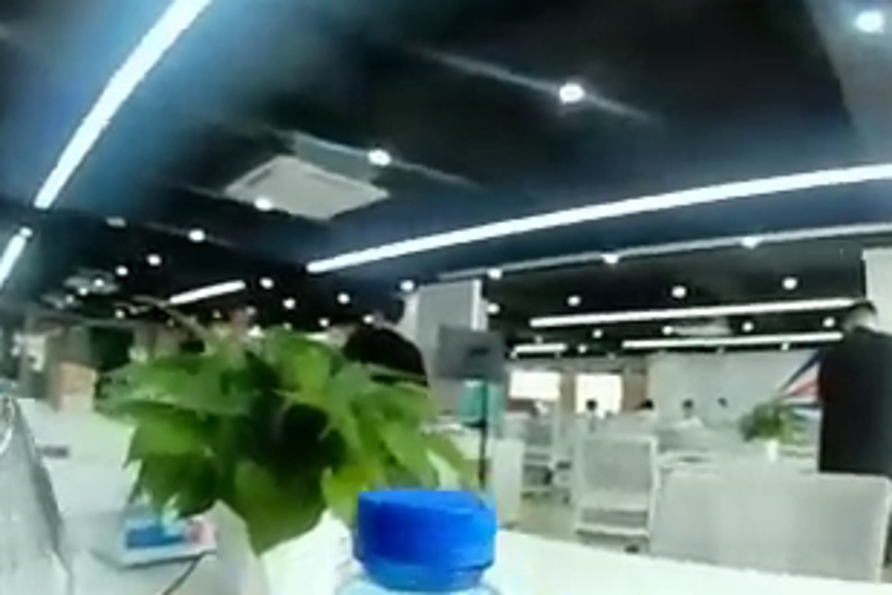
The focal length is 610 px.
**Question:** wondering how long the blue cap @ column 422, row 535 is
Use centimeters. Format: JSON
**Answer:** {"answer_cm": 3.7}

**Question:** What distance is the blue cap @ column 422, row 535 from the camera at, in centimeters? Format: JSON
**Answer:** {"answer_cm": 15.0}

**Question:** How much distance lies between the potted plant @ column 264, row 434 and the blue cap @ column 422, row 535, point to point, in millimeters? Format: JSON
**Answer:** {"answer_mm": 434}

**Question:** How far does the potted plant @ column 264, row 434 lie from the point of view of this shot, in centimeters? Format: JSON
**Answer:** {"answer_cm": 54.7}

